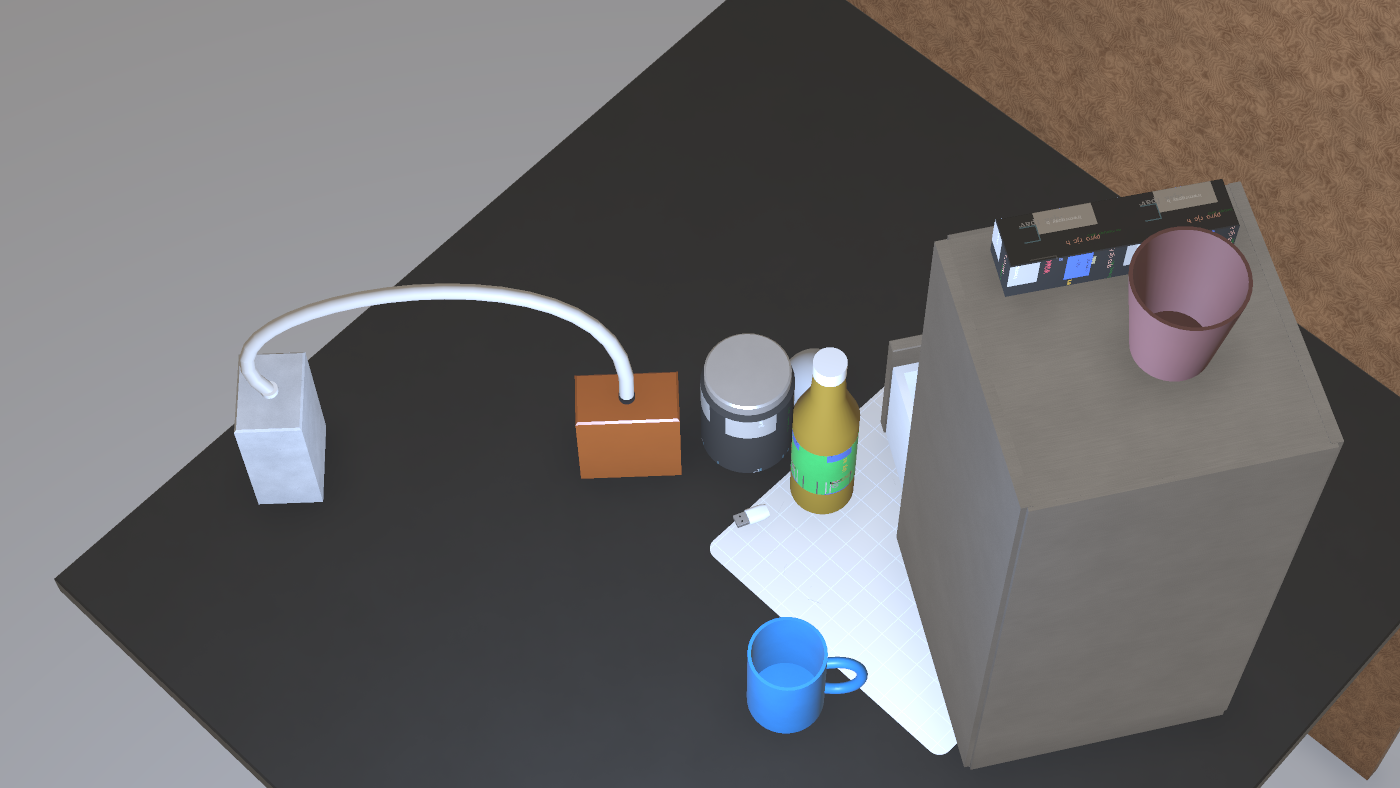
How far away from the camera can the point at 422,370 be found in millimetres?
2486

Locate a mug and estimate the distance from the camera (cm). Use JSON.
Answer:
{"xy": [792, 674], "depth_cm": 232.2}

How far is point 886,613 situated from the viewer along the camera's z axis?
2.354 m

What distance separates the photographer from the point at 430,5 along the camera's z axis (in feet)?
12.410

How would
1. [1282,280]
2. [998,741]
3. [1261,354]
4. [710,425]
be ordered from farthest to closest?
[1282,280] > [710,425] > [998,741] > [1261,354]

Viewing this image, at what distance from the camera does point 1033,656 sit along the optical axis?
6.827ft

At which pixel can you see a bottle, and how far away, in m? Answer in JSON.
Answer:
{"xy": [825, 437], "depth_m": 2.280}

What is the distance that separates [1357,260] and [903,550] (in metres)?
0.527

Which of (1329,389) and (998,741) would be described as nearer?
(998,741)

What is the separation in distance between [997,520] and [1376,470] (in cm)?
64.5

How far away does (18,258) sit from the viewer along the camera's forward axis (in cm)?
357.1

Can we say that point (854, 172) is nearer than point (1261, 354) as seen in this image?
No

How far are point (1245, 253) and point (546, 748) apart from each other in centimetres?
77.5

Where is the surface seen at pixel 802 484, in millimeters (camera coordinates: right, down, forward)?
(94, 83, 2368)

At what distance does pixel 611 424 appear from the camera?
233.5cm

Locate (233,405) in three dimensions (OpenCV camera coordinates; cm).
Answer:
(-62.6, 1.5, 345.2)

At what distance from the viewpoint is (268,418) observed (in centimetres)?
229.8

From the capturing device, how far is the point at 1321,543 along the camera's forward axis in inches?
93.94

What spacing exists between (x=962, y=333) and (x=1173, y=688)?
472mm
